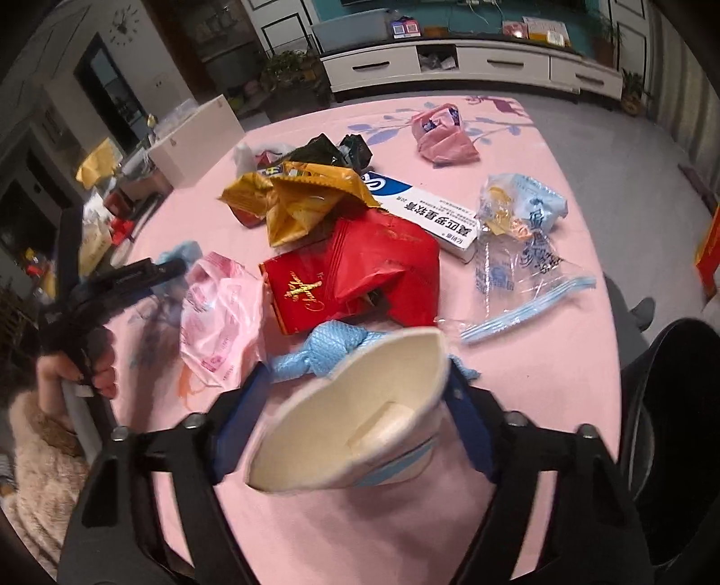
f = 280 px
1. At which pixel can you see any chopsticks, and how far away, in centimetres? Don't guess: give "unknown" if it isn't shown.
unknown
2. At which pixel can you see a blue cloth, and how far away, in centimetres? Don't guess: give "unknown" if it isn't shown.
(324, 356), 16.4 cm
